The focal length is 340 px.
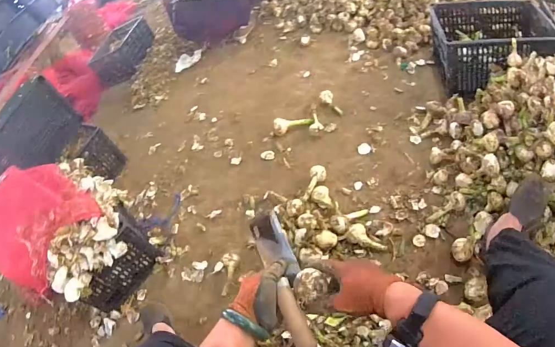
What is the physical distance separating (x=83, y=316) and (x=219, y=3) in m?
1.459

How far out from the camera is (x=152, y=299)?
94.0 cm

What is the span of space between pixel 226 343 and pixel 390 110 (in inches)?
36.21

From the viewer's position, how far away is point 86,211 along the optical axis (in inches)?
31.61

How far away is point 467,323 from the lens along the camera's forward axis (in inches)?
12.07

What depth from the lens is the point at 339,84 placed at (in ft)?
3.985

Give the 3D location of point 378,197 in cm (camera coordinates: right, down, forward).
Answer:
(27.4, 6.5, 89.1)

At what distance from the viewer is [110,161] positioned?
4.305 feet

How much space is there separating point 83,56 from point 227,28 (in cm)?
110.6

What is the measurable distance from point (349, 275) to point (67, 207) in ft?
2.516

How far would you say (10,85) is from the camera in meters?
2.779

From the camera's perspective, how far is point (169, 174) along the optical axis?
1.244m

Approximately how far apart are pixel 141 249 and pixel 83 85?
52.34 inches

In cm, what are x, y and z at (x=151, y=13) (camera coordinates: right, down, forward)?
(-101.5, -131.3, 242.9)

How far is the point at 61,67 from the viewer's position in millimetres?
1962

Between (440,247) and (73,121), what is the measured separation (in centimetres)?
146.6

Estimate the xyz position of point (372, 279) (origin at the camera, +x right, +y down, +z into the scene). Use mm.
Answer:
(121, 134, 404)

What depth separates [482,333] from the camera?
11.51 inches
